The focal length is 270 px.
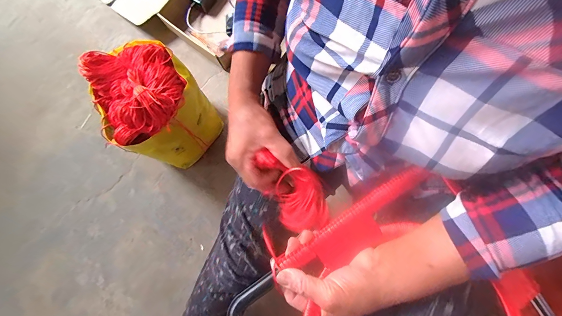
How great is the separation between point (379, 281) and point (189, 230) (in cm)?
62.7

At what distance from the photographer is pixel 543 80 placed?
6.76 inches

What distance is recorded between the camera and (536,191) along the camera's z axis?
0.263 m

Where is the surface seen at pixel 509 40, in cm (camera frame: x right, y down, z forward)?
(14.7, -7.6, 17.5)

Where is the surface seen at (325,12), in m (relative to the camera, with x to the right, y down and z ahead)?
(0.043, -0.141, 0.263)

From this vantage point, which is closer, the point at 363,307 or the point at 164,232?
the point at 363,307

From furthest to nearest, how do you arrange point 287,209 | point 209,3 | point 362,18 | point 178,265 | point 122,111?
point 209,3
point 178,265
point 122,111
point 287,209
point 362,18

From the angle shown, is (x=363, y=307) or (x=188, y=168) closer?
(x=363, y=307)

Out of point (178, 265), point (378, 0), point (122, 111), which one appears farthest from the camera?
point (178, 265)

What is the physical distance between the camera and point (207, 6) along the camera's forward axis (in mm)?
910

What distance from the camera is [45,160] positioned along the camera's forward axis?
873mm

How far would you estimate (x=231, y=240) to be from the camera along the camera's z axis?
0.499m

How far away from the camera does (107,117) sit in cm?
58.2

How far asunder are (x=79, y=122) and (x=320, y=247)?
0.932 meters

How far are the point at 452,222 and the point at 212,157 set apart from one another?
0.653 m

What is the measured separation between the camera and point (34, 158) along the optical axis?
86.4cm

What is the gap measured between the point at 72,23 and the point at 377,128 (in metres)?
1.168

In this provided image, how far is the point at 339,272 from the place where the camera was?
29.4 cm

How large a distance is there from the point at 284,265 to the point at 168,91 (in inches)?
17.59

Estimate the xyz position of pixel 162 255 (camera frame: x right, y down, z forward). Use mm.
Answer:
(-336, 276, 766)

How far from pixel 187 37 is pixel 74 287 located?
83.5 centimetres

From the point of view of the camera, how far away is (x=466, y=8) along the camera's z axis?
0.561 feet

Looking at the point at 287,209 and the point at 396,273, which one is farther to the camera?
the point at 287,209
